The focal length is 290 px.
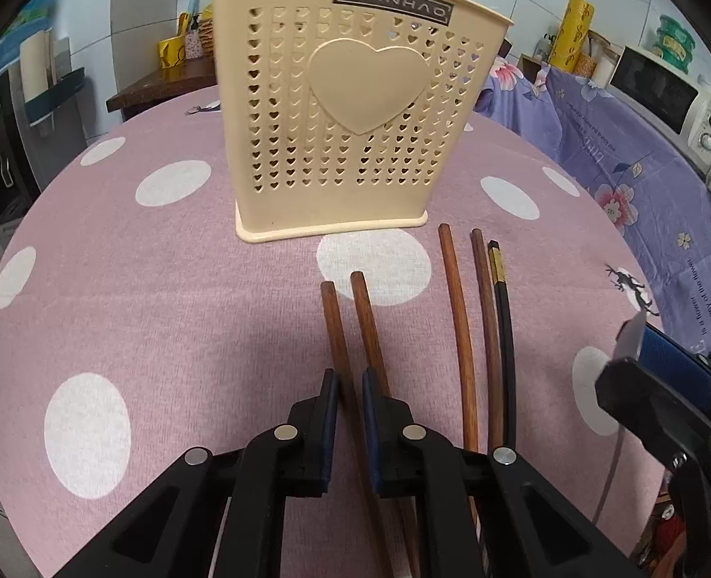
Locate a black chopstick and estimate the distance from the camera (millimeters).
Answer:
(504, 316), 161 millimeters

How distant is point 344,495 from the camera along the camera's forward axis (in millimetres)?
98

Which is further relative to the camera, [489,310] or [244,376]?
[489,310]

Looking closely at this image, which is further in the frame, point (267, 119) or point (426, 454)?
point (267, 119)

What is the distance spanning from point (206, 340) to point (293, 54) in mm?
136

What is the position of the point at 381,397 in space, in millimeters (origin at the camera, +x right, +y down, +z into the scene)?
(9, 38, 98)

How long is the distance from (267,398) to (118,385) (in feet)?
0.267

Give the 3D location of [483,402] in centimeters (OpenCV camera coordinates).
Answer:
(6.6, 5.7, 13.1)

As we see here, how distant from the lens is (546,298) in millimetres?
183

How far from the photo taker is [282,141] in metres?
0.125

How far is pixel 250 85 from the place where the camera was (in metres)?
0.095

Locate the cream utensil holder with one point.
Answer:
(344, 116)

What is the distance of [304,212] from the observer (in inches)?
6.58

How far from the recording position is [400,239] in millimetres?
191

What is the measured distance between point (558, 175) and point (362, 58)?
411 mm

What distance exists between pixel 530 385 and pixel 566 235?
0.637 feet

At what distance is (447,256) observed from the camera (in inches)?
7.22

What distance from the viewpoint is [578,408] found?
0.133 meters

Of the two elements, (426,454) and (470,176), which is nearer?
(426,454)
